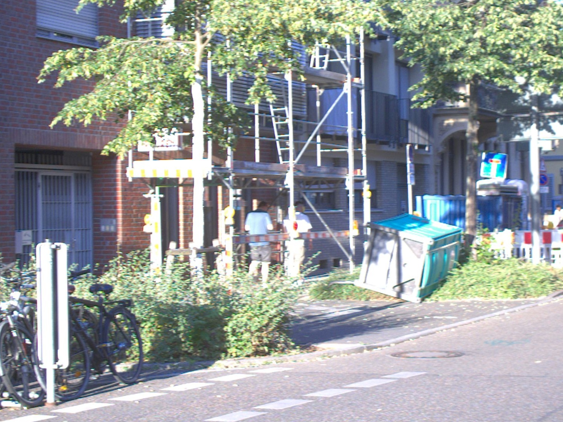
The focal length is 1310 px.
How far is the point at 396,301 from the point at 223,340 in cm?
976

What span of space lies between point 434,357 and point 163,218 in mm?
10195

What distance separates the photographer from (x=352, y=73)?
32.8m

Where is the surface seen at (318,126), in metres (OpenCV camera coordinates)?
(0.86, -1.95, 30.23)

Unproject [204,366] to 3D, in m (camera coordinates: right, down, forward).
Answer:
(-0.76, 1.54, 13.00)

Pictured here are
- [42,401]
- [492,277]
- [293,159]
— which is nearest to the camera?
[42,401]

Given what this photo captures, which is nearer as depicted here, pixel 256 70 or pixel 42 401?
pixel 42 401

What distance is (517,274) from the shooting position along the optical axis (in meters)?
23.4

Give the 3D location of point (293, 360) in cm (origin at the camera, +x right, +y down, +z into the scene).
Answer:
(12, 153, 1352)

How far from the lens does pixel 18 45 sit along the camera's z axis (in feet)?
67.5

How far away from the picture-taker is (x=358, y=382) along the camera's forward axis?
11870mm

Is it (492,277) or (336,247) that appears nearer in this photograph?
(492,277)

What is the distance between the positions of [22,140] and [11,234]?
59.8 inches

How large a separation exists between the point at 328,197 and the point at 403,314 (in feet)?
40.4

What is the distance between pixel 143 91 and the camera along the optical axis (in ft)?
47.4

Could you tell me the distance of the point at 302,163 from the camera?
3024 centimetres

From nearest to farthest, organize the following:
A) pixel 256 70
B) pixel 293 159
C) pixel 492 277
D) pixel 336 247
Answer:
pixel 256 70
pixel 492 277
pixel 293 159
pixel 336 247

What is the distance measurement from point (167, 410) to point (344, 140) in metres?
21.6

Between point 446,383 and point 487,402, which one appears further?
point 446,383

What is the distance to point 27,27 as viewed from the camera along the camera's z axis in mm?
20769

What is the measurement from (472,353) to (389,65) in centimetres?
2183

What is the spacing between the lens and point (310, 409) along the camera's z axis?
400 inches

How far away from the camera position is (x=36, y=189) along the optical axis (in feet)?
80.7
